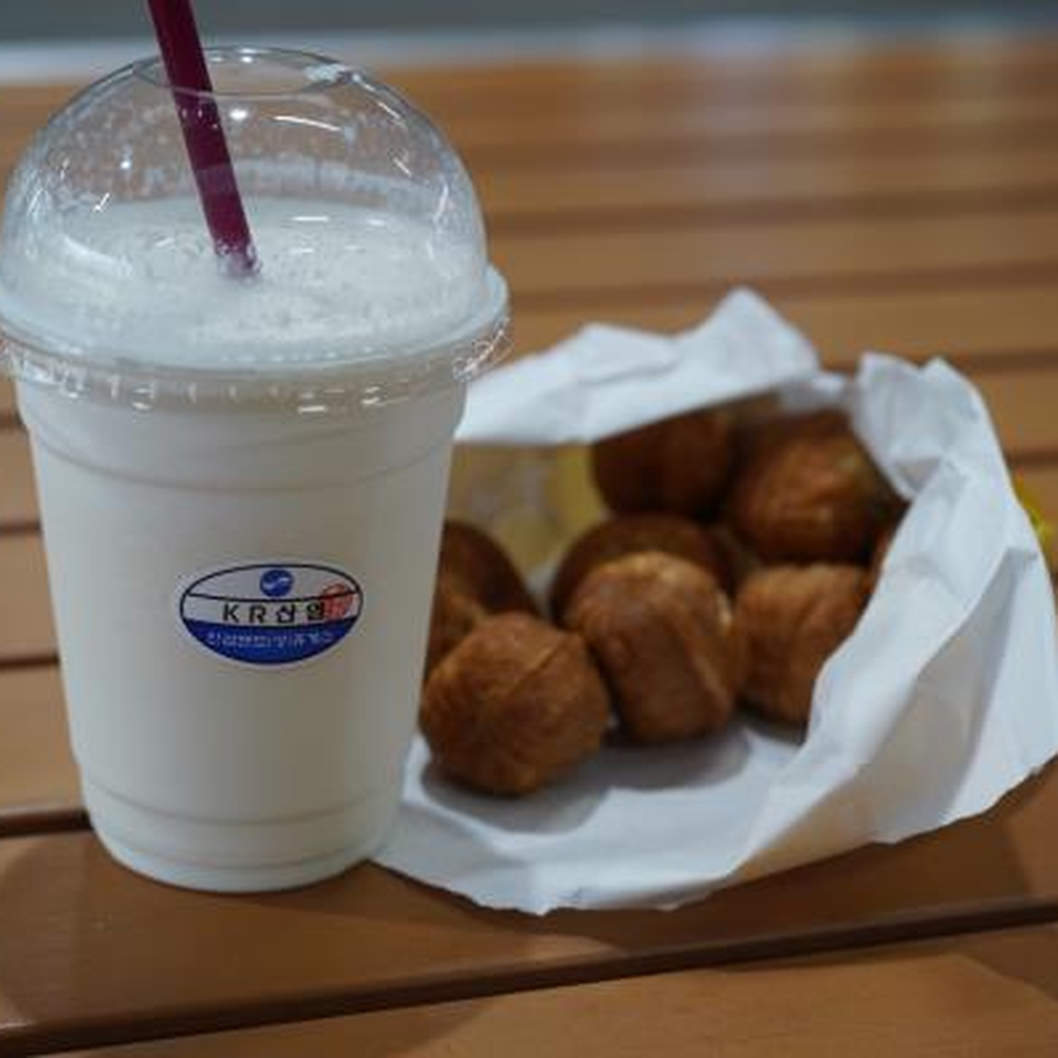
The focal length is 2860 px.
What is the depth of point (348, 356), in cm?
51.9
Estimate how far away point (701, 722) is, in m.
0.621
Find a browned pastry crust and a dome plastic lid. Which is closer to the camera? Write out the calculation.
Browned pastry crust: pixel (661, 645), depth ~ 61.2 cm
Dome plastic lid: pixel (308, 224), depth ~ 55.5 cm
Comparison: 55.5 < 61.2
Answer: dome plastic lid
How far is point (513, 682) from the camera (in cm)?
59.7
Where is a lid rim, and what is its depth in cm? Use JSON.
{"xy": [258, 377], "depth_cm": 51.3}
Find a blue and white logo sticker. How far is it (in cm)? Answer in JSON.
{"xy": [271, 611], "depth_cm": 53.9}
